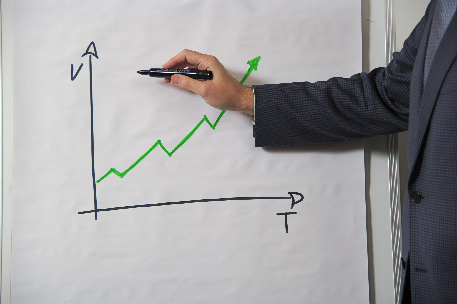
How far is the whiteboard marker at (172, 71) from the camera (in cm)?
374.0
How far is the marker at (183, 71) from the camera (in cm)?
374.0
